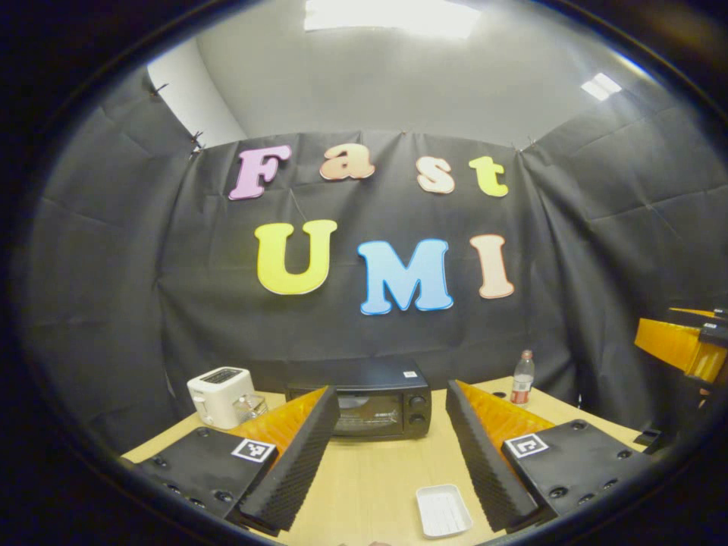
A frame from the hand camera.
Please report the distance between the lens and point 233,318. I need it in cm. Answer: Approximately 93.5 centimeters.
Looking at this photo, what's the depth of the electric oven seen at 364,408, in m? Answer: 0.542 meters.
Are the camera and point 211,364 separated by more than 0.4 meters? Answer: Yes
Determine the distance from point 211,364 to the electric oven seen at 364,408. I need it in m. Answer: I get 0.790 meters.
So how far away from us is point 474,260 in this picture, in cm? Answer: Depth: 105.8 centimeters.
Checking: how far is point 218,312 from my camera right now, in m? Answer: Looks like 0.929 meters.
